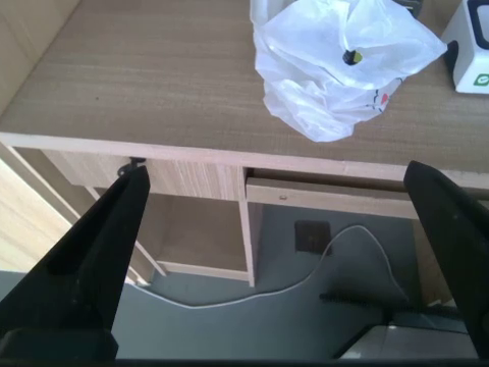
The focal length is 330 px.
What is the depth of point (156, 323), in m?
0.934
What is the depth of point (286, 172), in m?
0.459
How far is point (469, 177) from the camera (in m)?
0.361
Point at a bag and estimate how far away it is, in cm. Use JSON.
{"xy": [336, 61], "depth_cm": 32.4}
